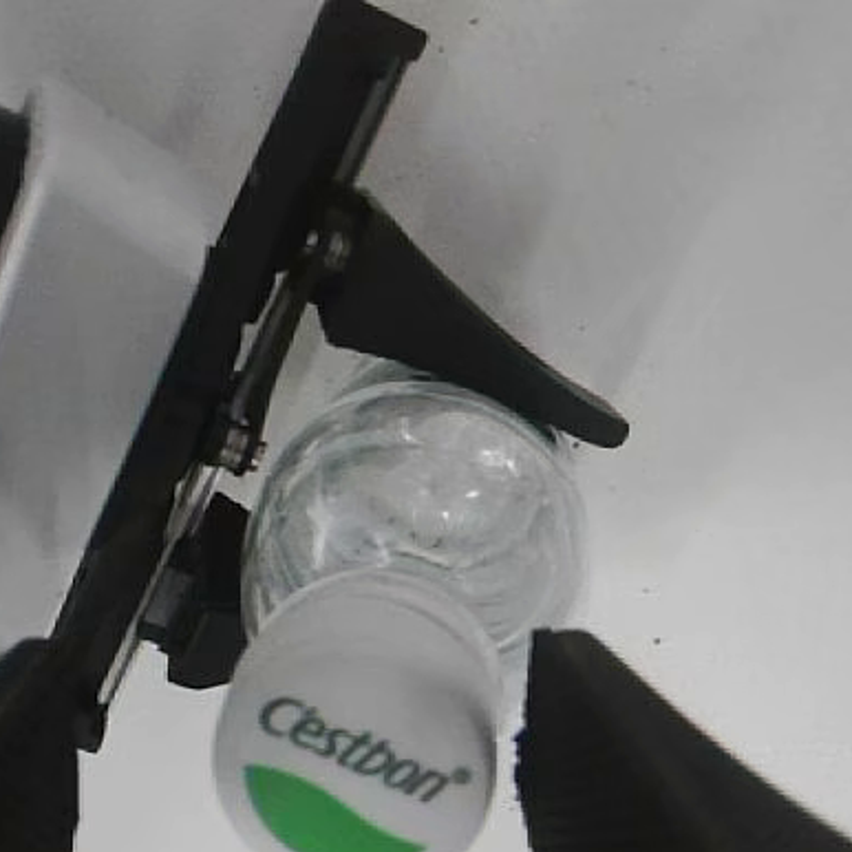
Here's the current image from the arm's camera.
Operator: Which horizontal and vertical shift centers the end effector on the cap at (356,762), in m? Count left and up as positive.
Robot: -0.006, -0.003
